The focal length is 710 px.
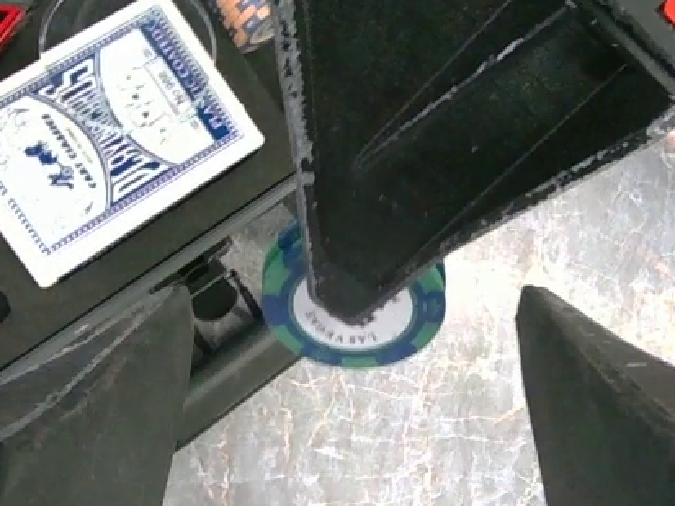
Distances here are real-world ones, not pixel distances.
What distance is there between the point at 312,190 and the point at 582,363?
55 millimetres

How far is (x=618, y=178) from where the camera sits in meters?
0.349

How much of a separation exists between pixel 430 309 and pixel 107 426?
7.8 cm

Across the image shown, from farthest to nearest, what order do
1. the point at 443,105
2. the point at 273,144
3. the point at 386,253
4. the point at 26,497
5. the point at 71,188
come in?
the point at 273,144 → the point at 71,188 → the point at 386,253 → the point at 443,105 → the point at 26,497

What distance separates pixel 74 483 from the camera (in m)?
0.090

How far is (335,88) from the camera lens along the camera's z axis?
4.54 inches

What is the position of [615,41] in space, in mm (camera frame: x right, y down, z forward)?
(38, -29, 94)

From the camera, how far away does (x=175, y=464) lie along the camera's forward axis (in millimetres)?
299

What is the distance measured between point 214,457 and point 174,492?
0.021m

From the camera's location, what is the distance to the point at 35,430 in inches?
3.18

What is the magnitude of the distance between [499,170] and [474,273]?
21.5 centimetres

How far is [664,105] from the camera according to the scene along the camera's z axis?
3.82 inches

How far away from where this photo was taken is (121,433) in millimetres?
106

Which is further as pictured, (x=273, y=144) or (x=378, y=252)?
(x=273, y=144)

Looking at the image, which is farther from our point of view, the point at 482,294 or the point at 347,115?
the point at 482,294

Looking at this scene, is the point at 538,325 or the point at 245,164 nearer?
the point at 538,325

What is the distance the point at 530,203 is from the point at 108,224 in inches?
6.53

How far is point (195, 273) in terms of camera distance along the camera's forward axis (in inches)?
10.00

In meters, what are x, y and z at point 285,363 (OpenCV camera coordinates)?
(-0.021, 0.045, 0.293)

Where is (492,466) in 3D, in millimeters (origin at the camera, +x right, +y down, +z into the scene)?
(71, 97, 326)

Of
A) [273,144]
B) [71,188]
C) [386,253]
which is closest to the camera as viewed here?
[386,253]

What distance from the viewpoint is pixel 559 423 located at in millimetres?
118
